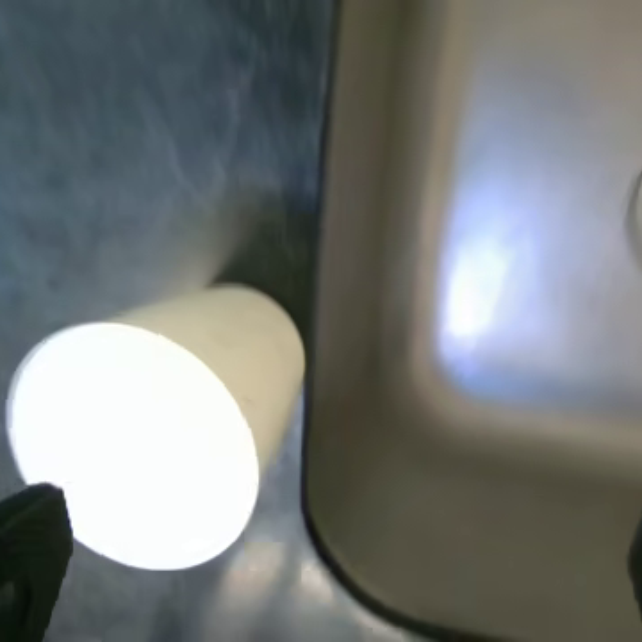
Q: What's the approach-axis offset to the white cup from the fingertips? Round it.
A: 5 cm or so.
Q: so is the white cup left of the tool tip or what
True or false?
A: True.
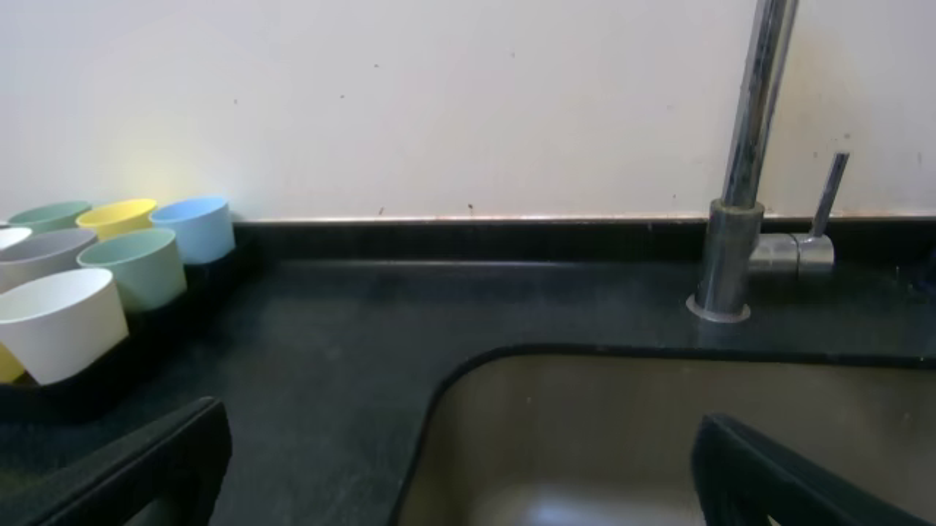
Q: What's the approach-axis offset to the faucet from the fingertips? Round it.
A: 25 cm or so.
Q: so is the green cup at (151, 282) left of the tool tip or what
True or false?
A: True.
